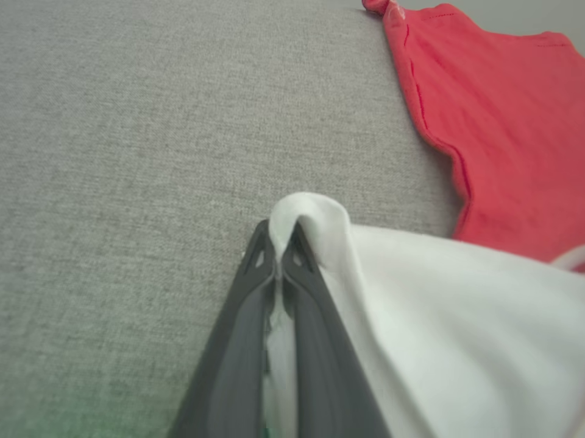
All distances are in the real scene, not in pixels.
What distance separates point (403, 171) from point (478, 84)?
0.10m

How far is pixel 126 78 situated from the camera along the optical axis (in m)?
0.13

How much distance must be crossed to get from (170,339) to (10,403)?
40 mm

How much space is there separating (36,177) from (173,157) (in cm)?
4.8

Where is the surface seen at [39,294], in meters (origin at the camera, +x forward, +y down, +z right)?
(0.077, 0.022, -0.071)

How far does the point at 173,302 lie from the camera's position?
0.274ft

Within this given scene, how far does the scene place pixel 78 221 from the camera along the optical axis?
0.09m

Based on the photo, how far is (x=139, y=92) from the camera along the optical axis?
0.416 feet

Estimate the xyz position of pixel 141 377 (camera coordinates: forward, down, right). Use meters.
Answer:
(0.073, 0.041, -0.039)

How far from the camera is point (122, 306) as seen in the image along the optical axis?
0.263ft

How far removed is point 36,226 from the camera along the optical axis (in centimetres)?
8.6

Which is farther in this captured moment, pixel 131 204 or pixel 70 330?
pixel 131 204

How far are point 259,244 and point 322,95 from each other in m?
0.10

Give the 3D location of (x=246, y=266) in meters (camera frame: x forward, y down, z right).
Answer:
(0.084, 0.013, -0.013)

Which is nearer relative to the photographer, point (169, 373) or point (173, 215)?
point (169, 373)

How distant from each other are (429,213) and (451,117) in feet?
0.22

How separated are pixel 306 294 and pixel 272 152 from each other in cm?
6.6

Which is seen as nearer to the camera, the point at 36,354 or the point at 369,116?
the point at 36,354

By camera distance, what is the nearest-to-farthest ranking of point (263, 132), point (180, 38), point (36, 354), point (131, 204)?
point (36, 354), point (131, 204), point (263, 132), point (180, 38)

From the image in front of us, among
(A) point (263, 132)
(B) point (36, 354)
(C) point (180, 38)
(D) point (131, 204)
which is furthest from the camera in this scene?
(C) point (180, 38)

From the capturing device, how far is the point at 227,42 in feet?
0.54

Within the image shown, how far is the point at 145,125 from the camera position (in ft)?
0.38

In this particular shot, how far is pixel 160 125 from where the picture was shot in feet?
0.39
